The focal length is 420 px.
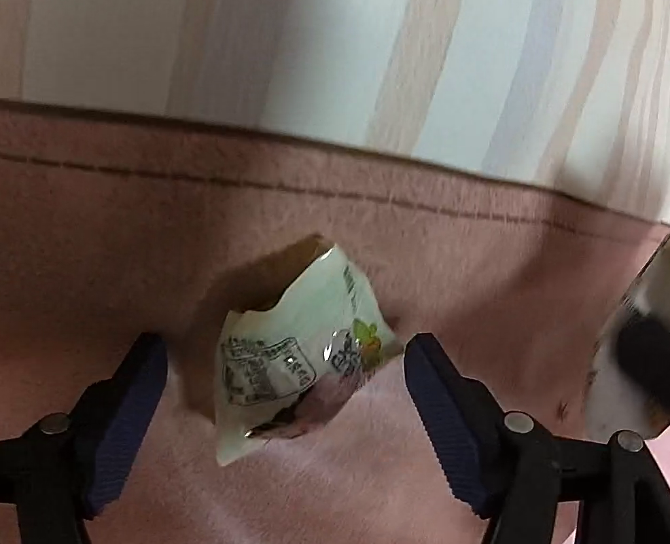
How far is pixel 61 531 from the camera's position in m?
0.041

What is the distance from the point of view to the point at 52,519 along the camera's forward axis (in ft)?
0.141

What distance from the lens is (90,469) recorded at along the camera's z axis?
57mm

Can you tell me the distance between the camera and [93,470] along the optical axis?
57mm

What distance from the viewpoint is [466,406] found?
83mm

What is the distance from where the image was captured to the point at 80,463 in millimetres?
58

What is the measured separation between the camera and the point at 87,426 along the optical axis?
0.218 feet
